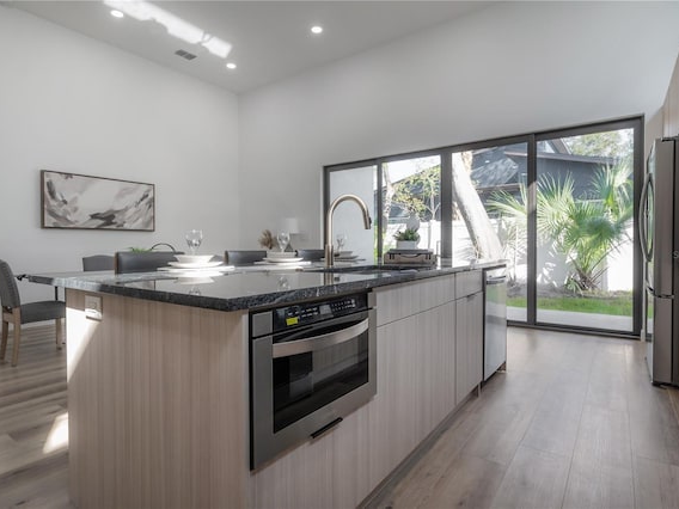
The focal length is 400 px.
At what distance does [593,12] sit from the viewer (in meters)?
3.95

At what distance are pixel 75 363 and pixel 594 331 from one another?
4.44 m

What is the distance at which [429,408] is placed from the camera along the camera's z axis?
5.90 ft

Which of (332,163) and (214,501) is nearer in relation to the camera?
(214,501)

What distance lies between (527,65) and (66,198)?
5585 millimetres

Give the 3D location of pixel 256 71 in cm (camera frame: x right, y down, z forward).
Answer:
(-130, -286, 617)

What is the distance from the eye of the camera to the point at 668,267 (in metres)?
2.56

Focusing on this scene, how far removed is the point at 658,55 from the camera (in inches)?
145

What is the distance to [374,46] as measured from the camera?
5461 mm

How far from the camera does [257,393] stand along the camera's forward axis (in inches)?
36.0

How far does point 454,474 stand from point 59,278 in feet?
5.53

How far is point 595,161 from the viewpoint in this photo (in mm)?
4073

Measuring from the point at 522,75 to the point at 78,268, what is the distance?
575 centimetres

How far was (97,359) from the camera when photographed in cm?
128

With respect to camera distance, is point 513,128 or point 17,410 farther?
point 513,128

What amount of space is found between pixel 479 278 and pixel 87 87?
5.37 meters

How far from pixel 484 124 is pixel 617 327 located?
2560 mm

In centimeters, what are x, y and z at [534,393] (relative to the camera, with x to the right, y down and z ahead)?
(122, 87, 250)

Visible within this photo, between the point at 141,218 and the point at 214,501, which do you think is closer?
the point at 214,501

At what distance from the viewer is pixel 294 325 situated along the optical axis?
1019 millimetres

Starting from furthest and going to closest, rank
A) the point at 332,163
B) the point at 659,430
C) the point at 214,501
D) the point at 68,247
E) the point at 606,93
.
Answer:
1. the point at 332,163
2. the point at 68,247
3. the point at 606,93
4. the point at 659,430
5. the point at 214,501

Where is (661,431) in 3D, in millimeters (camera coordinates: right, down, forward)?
(1587, 875, 1982)

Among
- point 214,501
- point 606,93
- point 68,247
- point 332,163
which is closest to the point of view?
point 214,501
